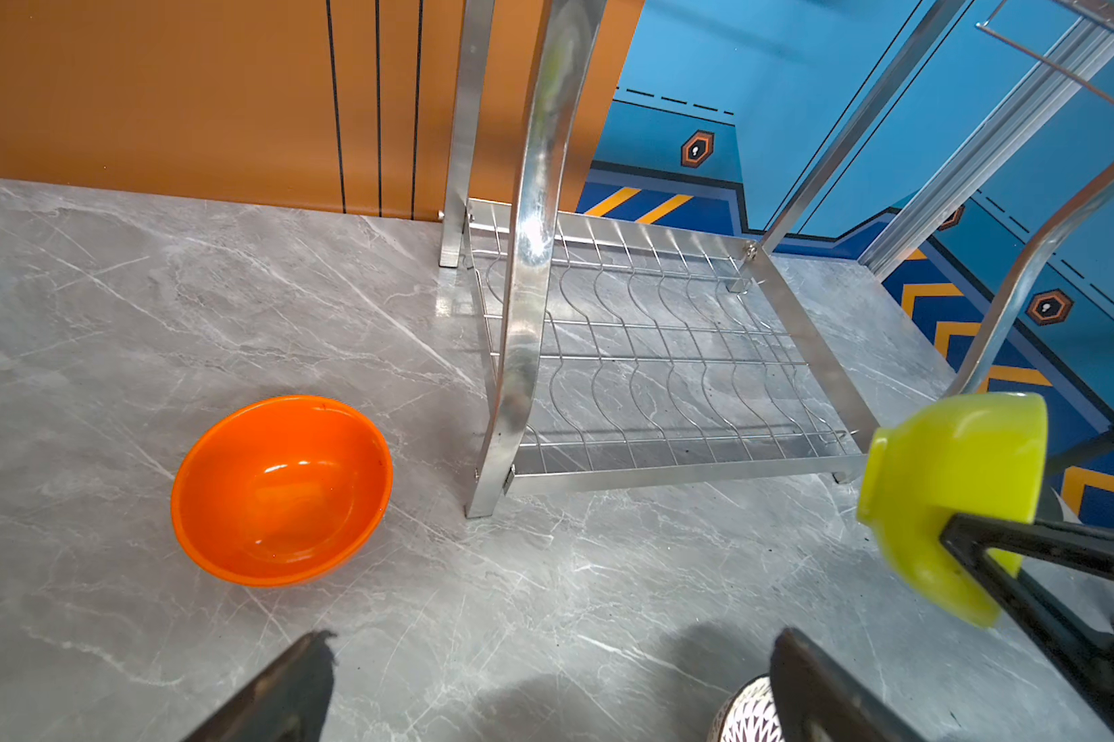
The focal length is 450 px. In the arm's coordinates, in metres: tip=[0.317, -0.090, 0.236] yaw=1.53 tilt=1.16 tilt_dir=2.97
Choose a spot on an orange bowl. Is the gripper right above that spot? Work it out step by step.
Orange bowl: at (282, 485)
Spot straight below the gripper: (445, 737)
Offset right in the picture ≈ -0.122 m
Offset up in the picture ≈ 0.119 m
Picture right, in the arm's axes = (cos(yaw), sin(yaw)) = (cos(1.53), sin(1.53)) = (0.041, 0.999)
Picture up, in the arm's axes = (-sin(yaw), cos(yaw)) = (-0.999, 0.041)
Move = offset right × picture right + offset up × picture up = -0.122 × (0.041, 0.999) + 0.119 × (-0.999, 0.041) = (-0.124, -0.117) m
Target = tip + move = (0.317, -0.090) + (-0.124, -0.117) = (0.193, -0.207) m
Length of the move = √((-0.124)² + (-0.117)²) = 0.170 m
Lined up (within 0.02 m)? 0.170 ≥ 0.02, so no
